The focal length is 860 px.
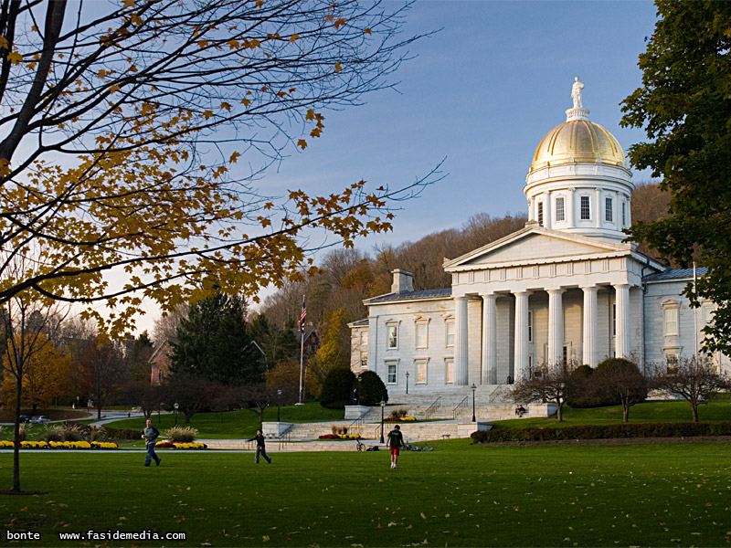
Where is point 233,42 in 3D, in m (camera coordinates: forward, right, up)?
(12.06, -1.84, 3.23)

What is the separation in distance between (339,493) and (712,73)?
11.7m

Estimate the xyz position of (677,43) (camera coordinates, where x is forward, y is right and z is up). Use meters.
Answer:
(19.37, 6.99, 5.17)

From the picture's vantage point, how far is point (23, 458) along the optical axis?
30581 mm

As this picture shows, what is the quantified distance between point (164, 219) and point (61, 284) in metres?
2.46

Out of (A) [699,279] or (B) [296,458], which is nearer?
(A) [699,279]

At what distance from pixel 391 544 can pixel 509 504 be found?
4763 millimetres

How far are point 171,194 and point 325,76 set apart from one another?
3058mm

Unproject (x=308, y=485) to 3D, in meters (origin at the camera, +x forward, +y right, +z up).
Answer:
(19.72, -1.30, -4.83)

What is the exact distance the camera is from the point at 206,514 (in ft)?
46.6

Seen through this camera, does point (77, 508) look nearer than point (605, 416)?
Yes

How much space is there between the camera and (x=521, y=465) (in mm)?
27708

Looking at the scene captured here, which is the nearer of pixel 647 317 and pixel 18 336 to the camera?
pixel 18 336

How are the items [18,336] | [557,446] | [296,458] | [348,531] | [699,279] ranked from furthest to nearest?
[18,336] > [557,446] > [296,458] > [699,279] > [348,531]

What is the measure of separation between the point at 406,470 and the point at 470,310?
48.8 m

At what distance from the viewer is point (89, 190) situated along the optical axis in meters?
14.5

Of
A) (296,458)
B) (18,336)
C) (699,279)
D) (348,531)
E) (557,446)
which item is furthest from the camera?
(18,336)

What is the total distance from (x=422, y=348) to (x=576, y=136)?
22753mm

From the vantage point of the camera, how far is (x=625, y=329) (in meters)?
62.9

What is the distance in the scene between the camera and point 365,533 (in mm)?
12562

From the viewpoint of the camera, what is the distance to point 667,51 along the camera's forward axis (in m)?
19.6

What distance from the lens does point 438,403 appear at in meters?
67.1

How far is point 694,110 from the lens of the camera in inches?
699
